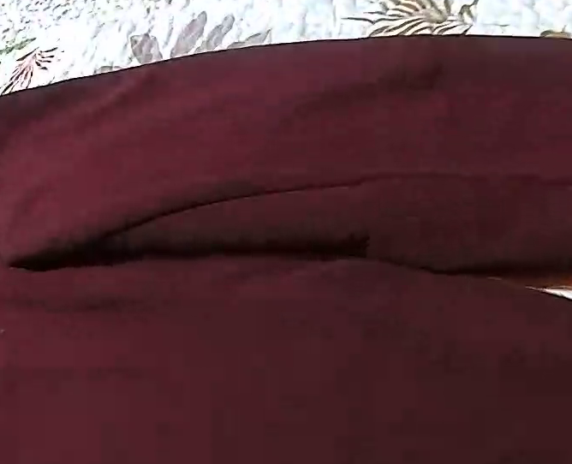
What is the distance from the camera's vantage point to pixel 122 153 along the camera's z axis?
0.281 metres

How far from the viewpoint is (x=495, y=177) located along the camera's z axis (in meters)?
0.210

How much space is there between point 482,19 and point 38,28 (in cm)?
50.4

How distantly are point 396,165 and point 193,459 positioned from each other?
0.484 feet

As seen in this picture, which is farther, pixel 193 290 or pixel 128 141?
pixel 128 141

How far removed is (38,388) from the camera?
8.31 inches

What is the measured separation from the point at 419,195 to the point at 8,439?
0.210m

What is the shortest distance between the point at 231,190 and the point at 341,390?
0.105 metres

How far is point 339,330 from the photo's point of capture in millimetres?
191

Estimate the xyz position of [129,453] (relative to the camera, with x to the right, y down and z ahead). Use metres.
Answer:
(-0.062, 0.084, 0.185)

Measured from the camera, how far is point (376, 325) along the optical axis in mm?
189

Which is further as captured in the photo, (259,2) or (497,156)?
(259,2)

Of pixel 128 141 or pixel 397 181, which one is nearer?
pixel 397 181

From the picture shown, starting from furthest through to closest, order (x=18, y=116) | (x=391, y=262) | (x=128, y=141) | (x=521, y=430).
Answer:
(x=18, y=116)
(x=128, y=141)
(x=391, y=262)
(x=521, y=430)

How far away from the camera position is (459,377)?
0.171 meters

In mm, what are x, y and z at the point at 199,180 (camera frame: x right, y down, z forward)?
(-40, -25, 246)

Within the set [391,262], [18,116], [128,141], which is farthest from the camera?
[18,116]

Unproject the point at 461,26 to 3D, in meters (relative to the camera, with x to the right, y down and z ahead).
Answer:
(0.109, -0.136, 0.308)

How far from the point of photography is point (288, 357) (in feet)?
0.625

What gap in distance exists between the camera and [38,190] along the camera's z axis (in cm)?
28.3

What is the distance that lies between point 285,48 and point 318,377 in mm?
214

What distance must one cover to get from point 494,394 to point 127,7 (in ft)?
1.663

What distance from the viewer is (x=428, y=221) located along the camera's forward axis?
20.8 centimetres
